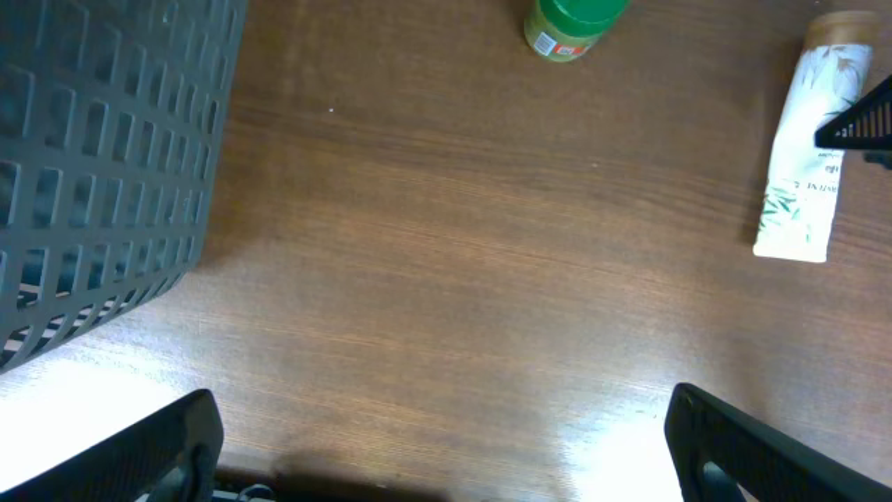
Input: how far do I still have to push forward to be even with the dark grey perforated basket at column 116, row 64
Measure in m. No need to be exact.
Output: 0.17 m
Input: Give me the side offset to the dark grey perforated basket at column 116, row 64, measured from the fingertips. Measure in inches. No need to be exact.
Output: 7 in to the left
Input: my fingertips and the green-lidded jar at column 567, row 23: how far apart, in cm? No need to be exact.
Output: 34 cm
